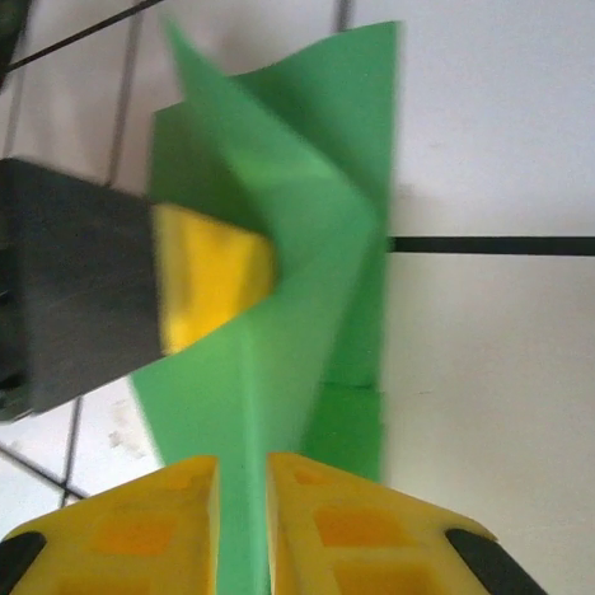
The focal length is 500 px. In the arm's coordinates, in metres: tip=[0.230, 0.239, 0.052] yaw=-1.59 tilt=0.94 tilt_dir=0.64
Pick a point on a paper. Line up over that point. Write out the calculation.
Paper: pixel (319, 202)
Spot straight below the gripper: (351, 461)
Error right in the picture ~ 0.000 m
Error up in the picture ~ 0.067 m
Picture right, in the arm's axes = (cos(yaw), sin(yaw)) = (cos(-1.59), sin(-1.59)) = (-0.019, -1.000)
Picture up, in the arm's axes = (-sin(yaw), cos(yaw)) = (1.000, -0.019)
Move = error right * picture right + error up * picture up = 0.000 * (-0.019, -1.000) + 0.067 * (1.000, -0.019) = (0.067, -0.001) m
New position = tip + move = (0.230, 0.239) + (0.067, -0.001) = (0.297, 0.238) m
Distance to move = sqrt(0.067**2 + (-0.001)**2) = 0.067 m
Lined up already (within 0.02 m)? 0.067 >= 0.02, so no
